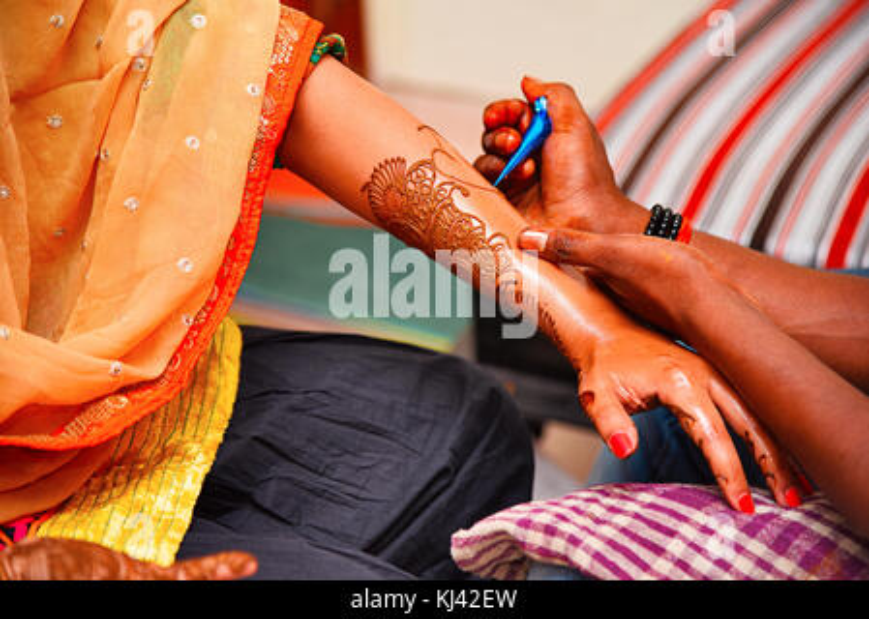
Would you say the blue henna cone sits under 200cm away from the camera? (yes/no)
yes
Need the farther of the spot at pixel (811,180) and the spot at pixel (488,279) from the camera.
the spot at pixel (811,180)
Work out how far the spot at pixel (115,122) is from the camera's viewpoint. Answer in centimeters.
72.2cm
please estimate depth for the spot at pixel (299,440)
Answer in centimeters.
76.7cm
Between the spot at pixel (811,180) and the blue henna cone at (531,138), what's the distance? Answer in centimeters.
30.8cm
